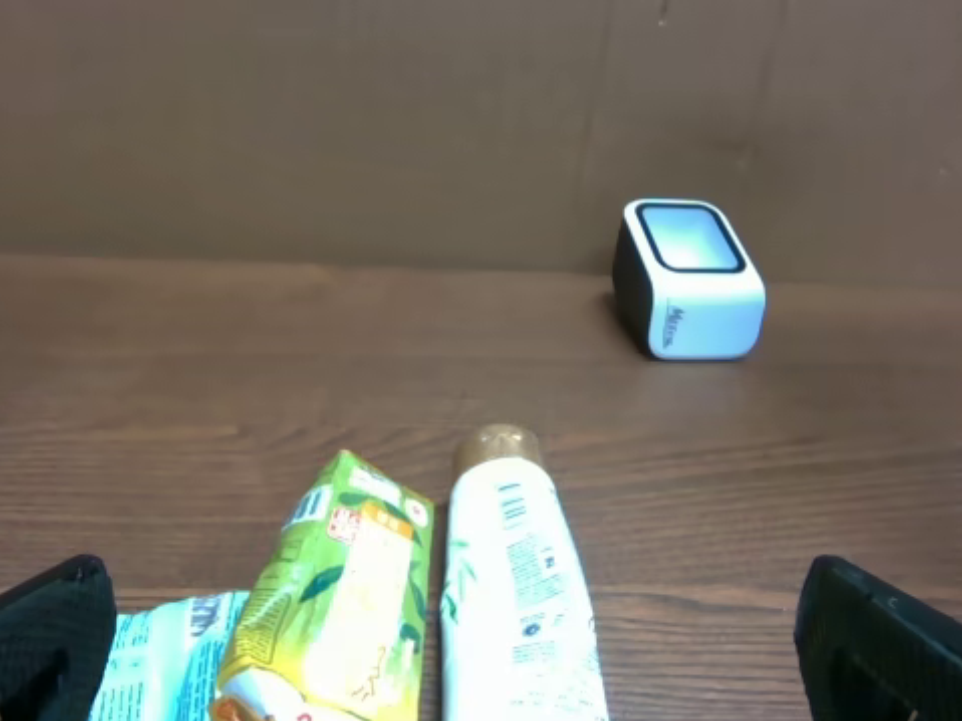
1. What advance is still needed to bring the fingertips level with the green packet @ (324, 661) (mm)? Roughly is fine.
Approx. 84 mm.
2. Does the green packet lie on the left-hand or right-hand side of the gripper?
Left.
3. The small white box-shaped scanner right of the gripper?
Yes.
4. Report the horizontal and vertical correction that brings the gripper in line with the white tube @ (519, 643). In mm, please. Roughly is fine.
Right: 28 mm, down: 123 mm.
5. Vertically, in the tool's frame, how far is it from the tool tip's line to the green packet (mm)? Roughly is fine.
Down: 117 mm.
